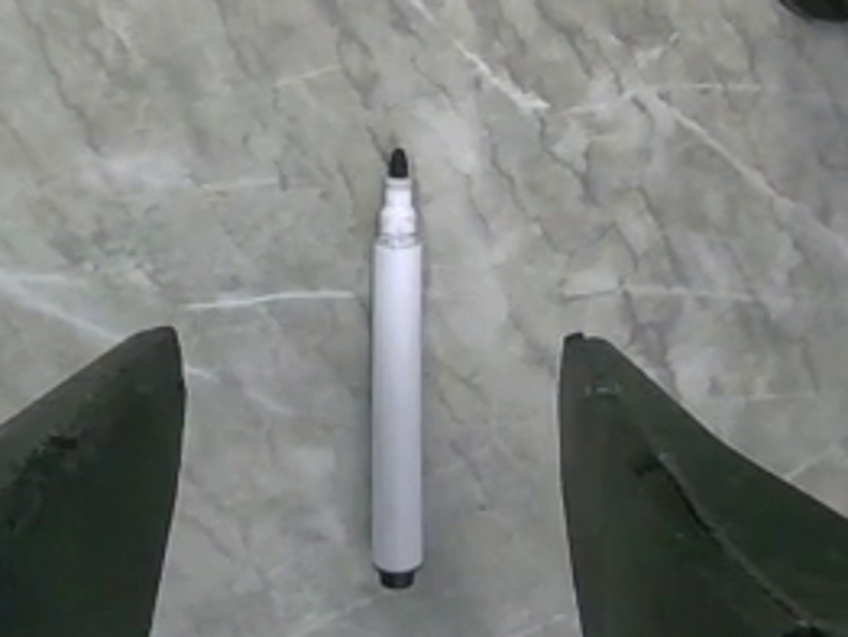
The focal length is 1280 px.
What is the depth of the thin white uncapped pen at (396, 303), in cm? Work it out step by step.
Actual size ≈ 8.6 cm
Endpoints: (396, 150), (396, 586)
Size in pixels = 586 - 150 = 436 px
Depth = focal length · actual size / size in pixels = 1280 · 8.6 / 436 = 25.2 cm
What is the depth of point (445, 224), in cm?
24.0
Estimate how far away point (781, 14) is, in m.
0.238
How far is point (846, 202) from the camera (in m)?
0.251
